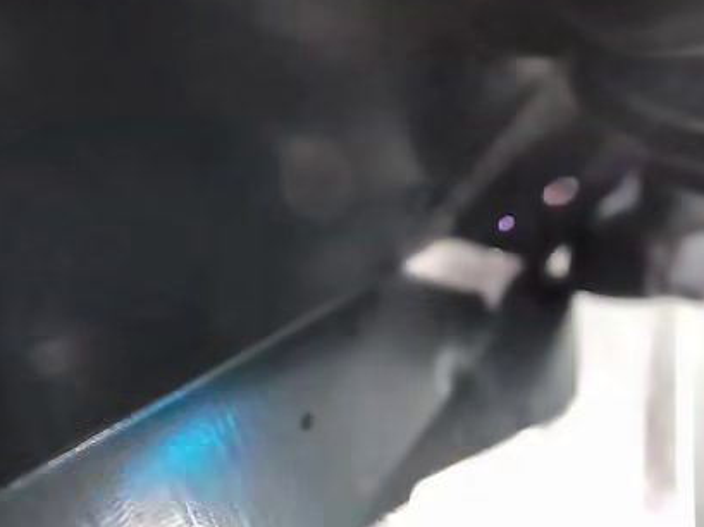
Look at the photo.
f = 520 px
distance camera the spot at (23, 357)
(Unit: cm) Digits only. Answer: 6.5
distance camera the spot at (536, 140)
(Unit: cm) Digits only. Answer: 12.9
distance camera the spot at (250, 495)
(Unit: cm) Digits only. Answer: 8.1
